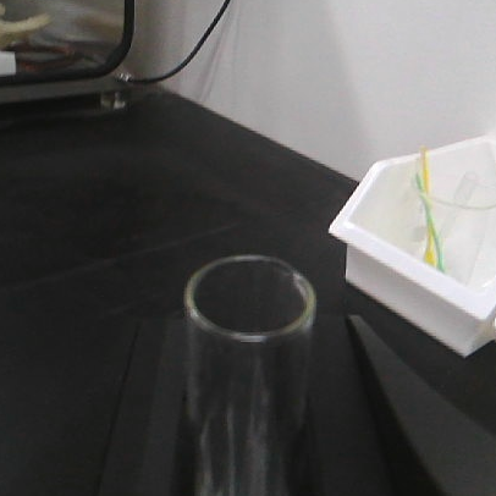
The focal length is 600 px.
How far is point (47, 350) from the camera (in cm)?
46.9
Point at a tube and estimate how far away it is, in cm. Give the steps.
Pixel: (243, 395)
Opposite edges: (187, 382), (307, 382)
Span in the image = 307 - 187 = 120 px
Real span ≈ 1.8 cm
Depth = focal length × real span / span in the image = 600 × 1.8 / 120 = 9.0 cm
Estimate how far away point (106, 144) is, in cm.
90.4
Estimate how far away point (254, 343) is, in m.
0.089
